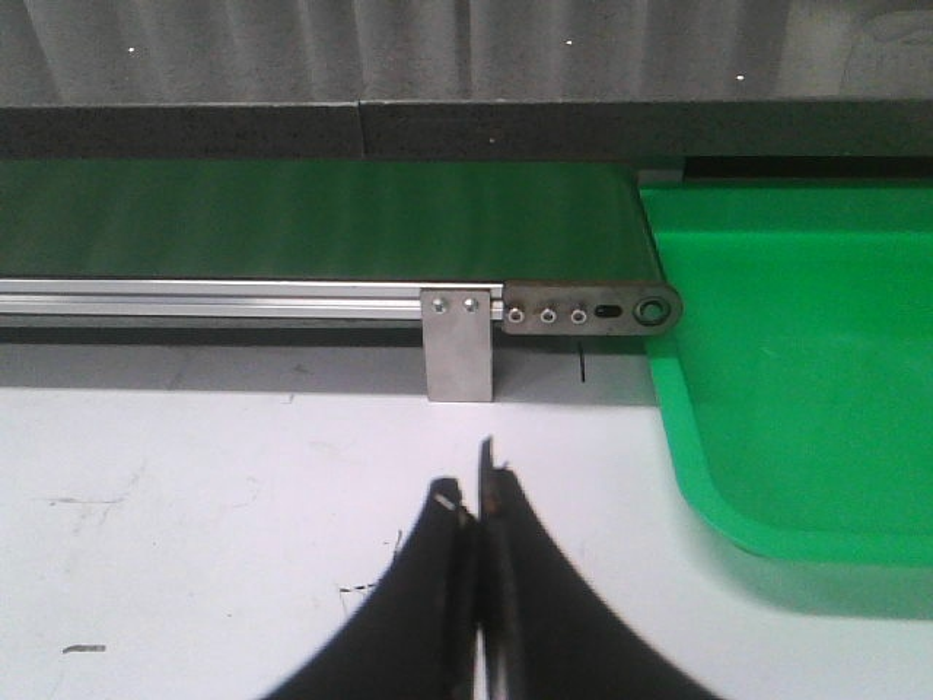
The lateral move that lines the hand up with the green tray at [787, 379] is 164 millimetres to the right.
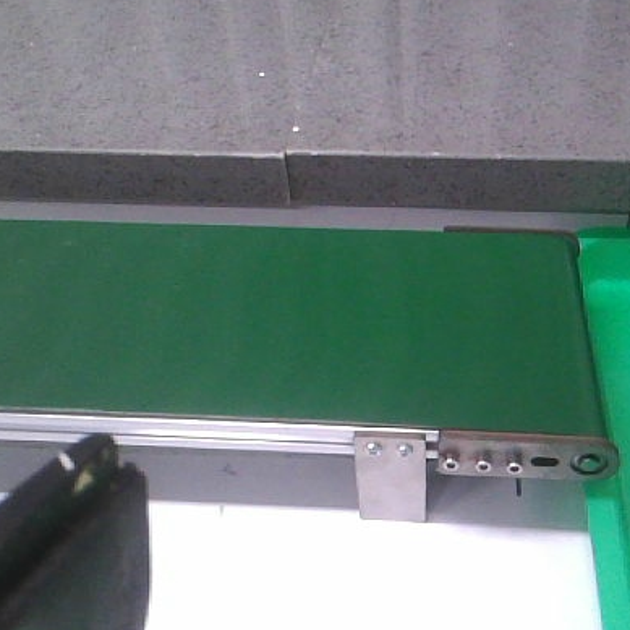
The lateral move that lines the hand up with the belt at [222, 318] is 87 millimetres to the left.
